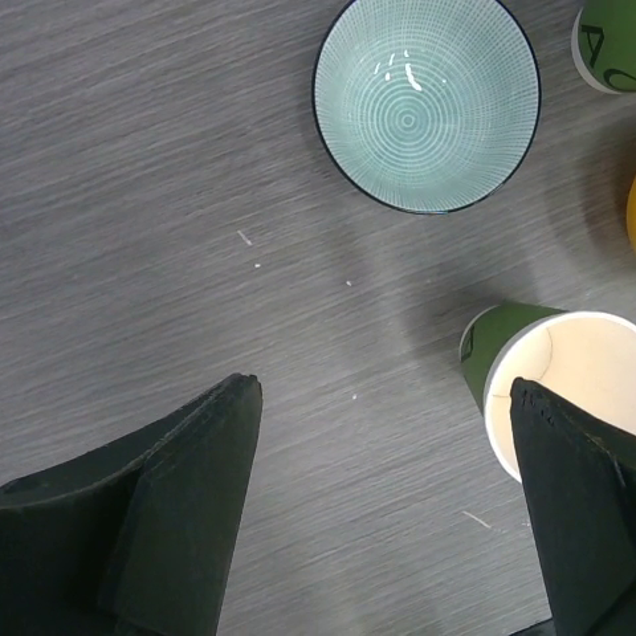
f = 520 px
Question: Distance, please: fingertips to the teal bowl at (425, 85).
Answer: Distance is 20.8 centimeters.

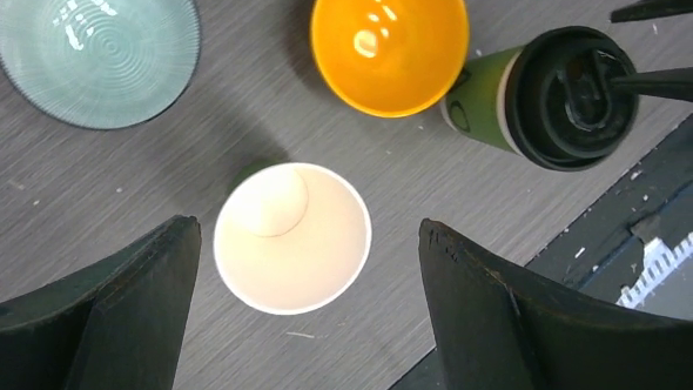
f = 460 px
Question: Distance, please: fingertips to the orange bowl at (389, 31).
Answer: Distance is 23.5 centimeters.

